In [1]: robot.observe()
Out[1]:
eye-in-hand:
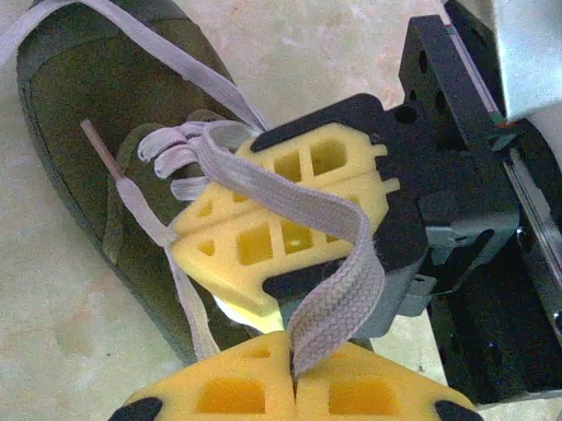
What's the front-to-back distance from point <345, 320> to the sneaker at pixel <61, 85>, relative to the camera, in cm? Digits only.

10.4

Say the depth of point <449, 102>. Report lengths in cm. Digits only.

10.6

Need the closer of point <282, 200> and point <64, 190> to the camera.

point <282, 200>

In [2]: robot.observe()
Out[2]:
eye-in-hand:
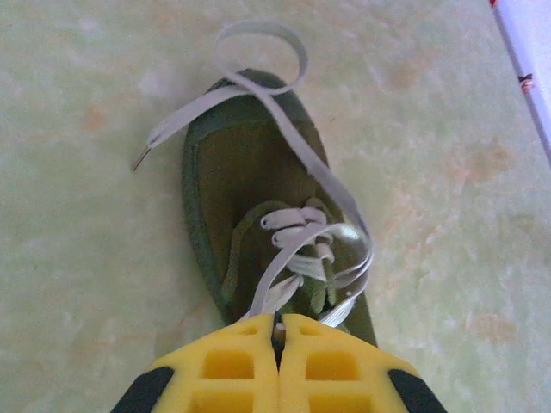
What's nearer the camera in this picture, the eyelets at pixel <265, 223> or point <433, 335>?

eyelets at pixel <265, 223>

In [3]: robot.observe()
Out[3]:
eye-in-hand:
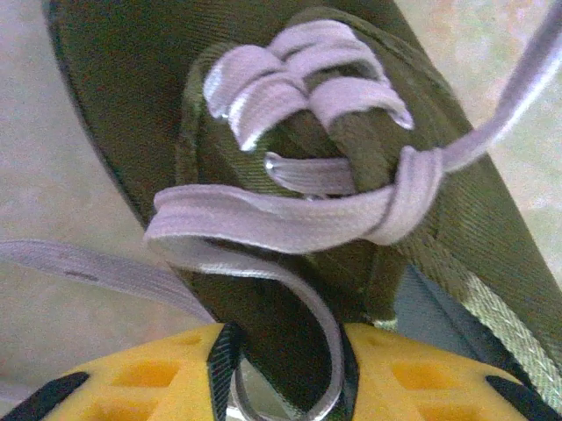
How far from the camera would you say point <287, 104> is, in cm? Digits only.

7.5

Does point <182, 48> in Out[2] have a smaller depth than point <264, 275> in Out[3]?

no

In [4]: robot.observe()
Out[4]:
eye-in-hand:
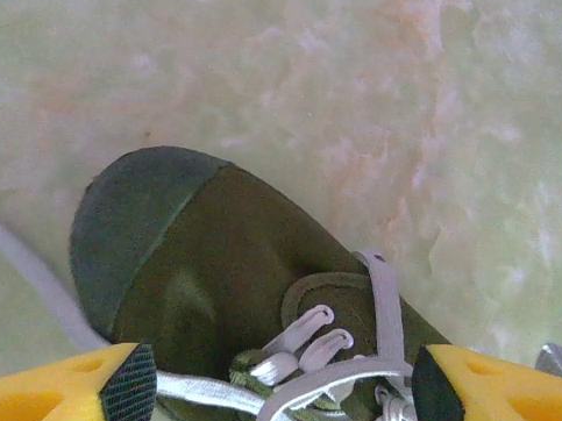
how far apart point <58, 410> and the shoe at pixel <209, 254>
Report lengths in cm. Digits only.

11.8

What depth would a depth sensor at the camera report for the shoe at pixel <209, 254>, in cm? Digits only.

18.4

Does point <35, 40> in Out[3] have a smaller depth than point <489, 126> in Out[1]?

no

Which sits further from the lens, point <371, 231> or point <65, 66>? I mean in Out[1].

point <65, 66>

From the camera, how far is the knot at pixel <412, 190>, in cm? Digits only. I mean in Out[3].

6.7

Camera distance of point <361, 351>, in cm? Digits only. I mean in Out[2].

6.9

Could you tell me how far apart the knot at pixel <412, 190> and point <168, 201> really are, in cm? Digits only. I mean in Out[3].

5.0

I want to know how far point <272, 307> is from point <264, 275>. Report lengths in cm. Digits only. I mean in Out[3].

1.4

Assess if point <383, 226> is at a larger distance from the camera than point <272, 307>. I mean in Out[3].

no

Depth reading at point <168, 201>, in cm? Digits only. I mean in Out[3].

7.3

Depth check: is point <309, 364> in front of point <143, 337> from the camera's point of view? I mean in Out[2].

yes

